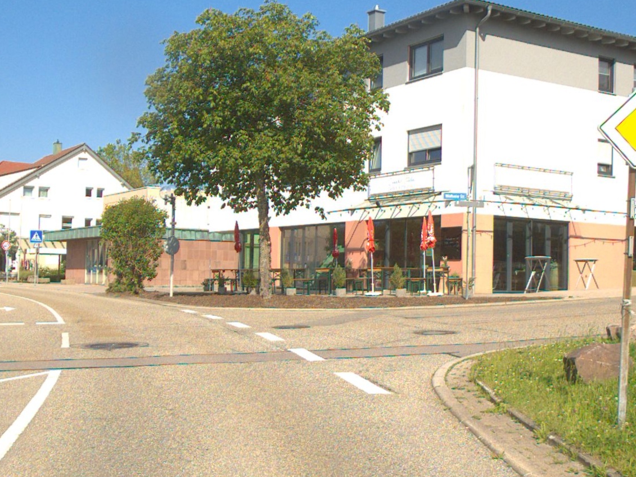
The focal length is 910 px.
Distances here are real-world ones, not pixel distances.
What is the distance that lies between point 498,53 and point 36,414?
958 inches

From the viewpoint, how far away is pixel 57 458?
6914 mm

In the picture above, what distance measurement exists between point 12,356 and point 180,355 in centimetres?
262

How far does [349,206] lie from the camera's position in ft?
114

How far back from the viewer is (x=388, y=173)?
32656mm

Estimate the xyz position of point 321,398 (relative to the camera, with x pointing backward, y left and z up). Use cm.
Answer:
(-981, -4, -165)

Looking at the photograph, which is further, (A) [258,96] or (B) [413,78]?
(B) [413,78]

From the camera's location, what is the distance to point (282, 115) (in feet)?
85.5

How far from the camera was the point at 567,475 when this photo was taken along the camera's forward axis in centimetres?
643

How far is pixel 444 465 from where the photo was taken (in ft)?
21.8

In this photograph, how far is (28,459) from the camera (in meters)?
6.79

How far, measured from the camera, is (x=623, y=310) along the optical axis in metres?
20.9

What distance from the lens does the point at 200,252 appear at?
2206 inches

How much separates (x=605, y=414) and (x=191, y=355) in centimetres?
784

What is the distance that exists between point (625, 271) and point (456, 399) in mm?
24808

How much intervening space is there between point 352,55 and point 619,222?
1223 centimetres

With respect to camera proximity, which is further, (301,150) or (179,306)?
(179,306)

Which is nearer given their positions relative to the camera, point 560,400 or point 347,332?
point 560,400

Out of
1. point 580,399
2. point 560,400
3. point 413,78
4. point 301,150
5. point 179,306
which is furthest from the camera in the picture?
point 413,78

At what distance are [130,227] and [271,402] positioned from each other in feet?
84.9

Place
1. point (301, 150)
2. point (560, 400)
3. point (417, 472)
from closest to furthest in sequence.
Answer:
1. point (417, 472)
2. point (560, 400)
3. point (301, 150)

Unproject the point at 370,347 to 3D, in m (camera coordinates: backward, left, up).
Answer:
(-14.76, -0.85, -1.69)

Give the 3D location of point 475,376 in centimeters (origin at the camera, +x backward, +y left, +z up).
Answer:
(-1100, -190, -158)
